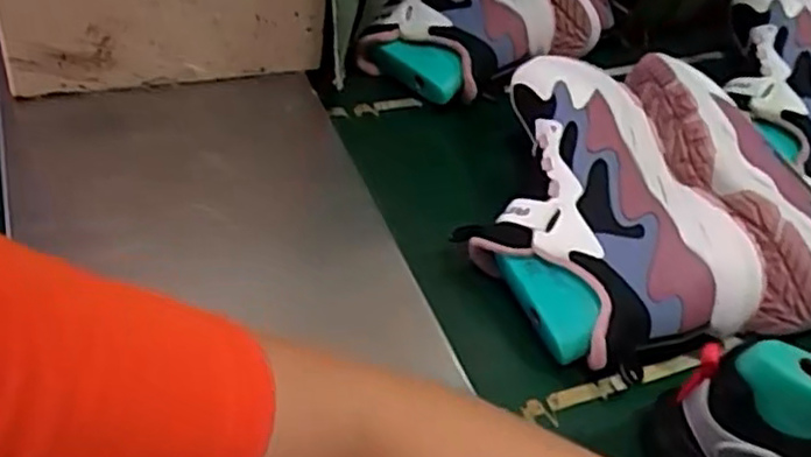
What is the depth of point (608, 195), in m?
0.52
